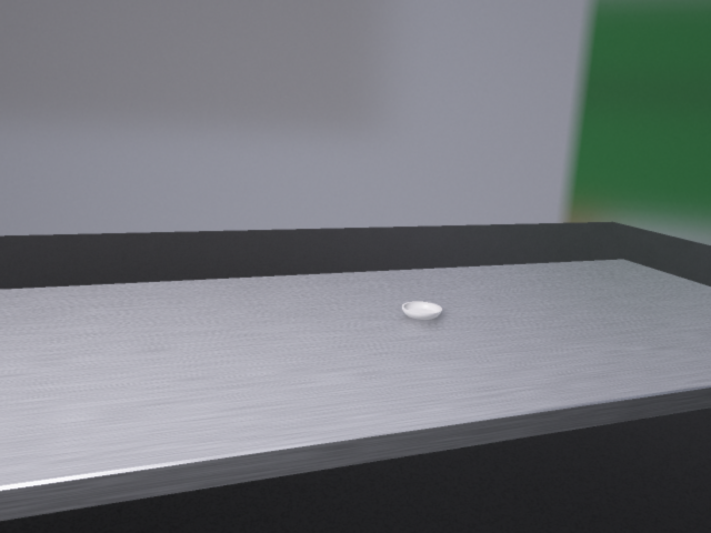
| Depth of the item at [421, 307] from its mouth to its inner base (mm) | 8 |
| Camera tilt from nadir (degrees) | 76 |
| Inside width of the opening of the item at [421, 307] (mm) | 53 |
